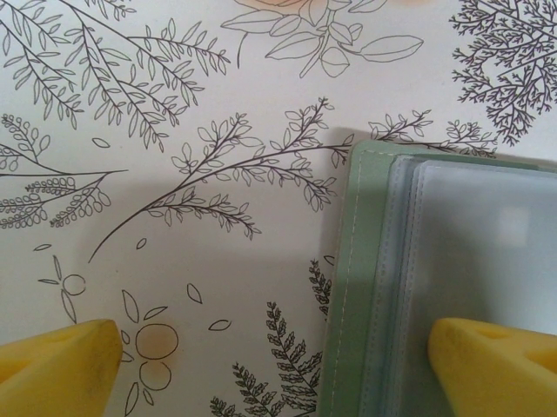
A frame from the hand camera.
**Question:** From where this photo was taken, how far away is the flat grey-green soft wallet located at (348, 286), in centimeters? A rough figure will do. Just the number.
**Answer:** 10

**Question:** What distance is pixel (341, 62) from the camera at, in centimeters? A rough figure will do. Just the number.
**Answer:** 11

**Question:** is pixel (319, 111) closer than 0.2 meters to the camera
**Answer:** yes

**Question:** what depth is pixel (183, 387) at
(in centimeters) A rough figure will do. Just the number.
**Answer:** 10

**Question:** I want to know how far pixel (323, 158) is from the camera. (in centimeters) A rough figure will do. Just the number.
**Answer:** 11

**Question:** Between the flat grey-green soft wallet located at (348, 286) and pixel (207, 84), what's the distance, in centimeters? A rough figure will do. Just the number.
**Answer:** 8

